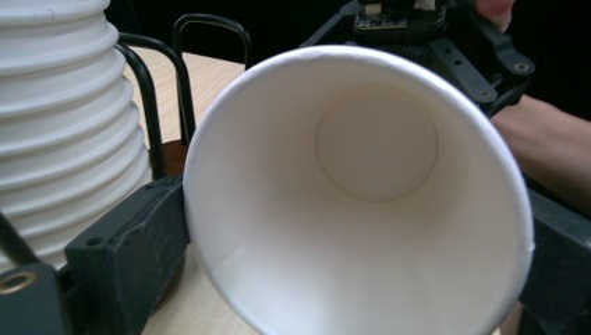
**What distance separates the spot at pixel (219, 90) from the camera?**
approx. 44.1 cm

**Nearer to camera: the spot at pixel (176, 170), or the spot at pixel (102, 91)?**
the spot at pixel (102, 91)

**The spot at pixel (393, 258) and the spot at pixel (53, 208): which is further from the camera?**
the spot at pixel (53, 208)

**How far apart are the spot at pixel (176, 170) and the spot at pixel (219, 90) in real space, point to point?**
approx. 21.4 cm

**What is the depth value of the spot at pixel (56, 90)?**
approx. 9.9 cm

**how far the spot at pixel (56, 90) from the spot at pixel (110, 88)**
approx. 2.3 cm

